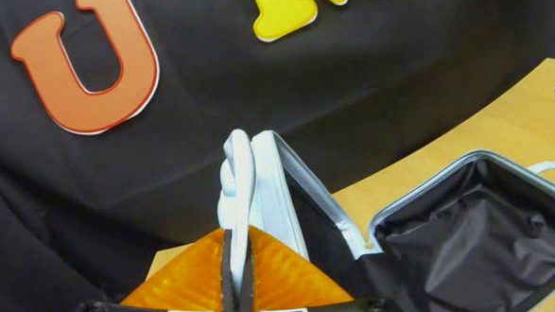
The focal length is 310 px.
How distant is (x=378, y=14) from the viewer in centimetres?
44.1

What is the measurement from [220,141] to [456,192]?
1.300 feet

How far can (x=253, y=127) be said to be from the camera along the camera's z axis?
51.1 centimetres

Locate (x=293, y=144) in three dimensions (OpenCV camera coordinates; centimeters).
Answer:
(2.9, -2.3, 53.2)

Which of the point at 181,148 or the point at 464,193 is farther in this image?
the point at 181,148

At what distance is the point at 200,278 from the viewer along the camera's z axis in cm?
9.8

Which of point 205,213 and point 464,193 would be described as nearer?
point 464,193

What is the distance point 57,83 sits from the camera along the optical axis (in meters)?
0.434

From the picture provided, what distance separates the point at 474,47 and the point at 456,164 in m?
0.307

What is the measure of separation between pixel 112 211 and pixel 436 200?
0.589 metres

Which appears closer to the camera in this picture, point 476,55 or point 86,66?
point 86,66

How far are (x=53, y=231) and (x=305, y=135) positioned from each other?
2.059 feet

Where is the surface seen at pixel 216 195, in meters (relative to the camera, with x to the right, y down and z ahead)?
(-0.114, 0.087, 0.565)

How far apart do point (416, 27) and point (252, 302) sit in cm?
54.3

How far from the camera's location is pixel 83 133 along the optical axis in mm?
477

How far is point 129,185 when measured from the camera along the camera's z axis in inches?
21.05

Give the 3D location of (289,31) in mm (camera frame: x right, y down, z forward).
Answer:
(24, -220, 439)

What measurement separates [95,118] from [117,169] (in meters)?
0.118

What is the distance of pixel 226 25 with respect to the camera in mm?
428

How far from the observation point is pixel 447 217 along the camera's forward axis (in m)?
0.387

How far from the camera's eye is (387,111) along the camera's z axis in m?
0.523
